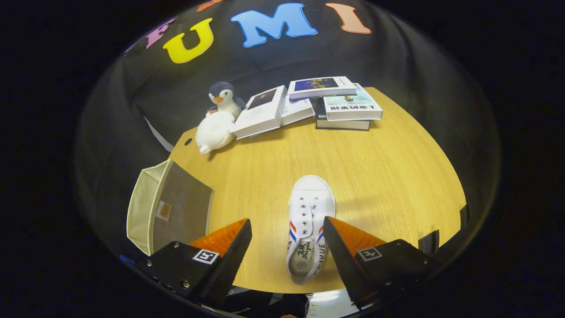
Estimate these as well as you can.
Compute the depth of the white shoe at column 309, row 221 in camera coordinates. Answer: Around 22.2 cm
From the camera's point of view, which is nearer: the storage box at column 170, row 207 or the toy penguin at column 225, row 99? Answer: The storage box
Nearer to camera: the white soft toy at column 215, row 131, or point column 387, row 134? Answer: Point column 387, row 134
Point column 329, row 171 or point column 317, row 138, which one's closer? Answer: Point column 329, row 171
What depth would a depth sensor at the camera report for point column 329, row 86? Answer: Around 41.0 cm
I'd like the distance from the camera to point column 220, row 72. Answer: Around 53.2 cm
